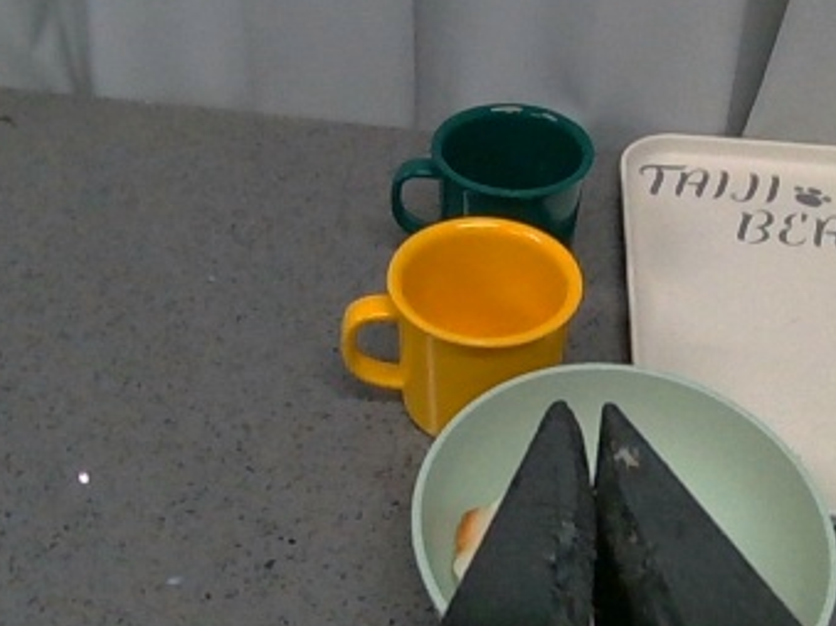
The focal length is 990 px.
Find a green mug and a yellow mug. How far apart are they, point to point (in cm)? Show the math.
Green mug: pixel (506, 158), depth ≈ 48.9 cm
Yellow mug: pixel (484, 294), depth ≈ 41.0 cm
Gap across the image ≈ 6.5 cm
Depth gap = 48.9 − 41.0 = 7.9 cm
Distance = √(gap across the image² + depth gap²) = √(6.5² + 7.9²) = 10.2 cm
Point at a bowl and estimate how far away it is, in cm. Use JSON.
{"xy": [723, 454], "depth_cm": 35.0}
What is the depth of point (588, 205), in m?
0.547
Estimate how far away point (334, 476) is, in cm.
38.8
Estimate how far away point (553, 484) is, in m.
0.084
